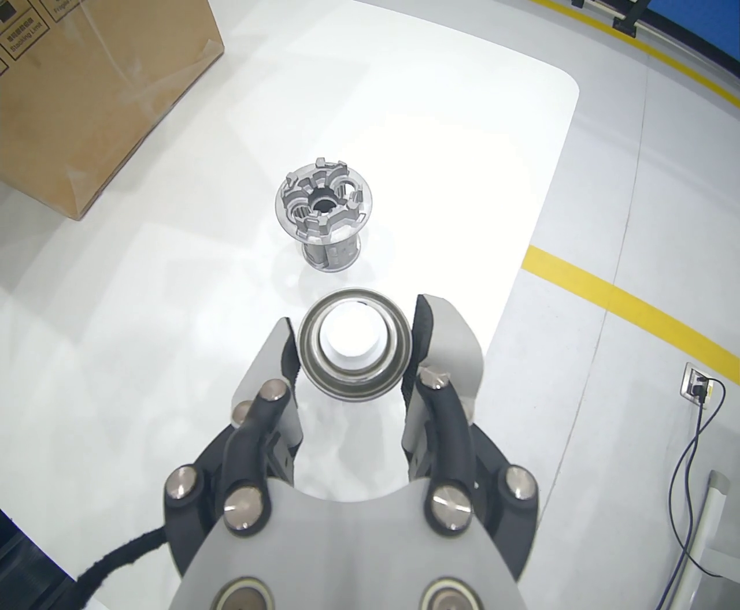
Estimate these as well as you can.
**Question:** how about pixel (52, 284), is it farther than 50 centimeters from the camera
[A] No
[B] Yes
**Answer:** [A]

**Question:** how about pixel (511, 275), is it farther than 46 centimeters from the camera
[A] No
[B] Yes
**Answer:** [A]

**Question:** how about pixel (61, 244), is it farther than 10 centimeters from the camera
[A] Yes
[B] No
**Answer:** [A]

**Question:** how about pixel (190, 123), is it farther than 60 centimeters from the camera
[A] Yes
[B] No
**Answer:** [B]

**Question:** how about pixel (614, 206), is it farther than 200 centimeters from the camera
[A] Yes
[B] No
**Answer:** [B]

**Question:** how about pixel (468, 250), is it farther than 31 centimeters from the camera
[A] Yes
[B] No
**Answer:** [B]

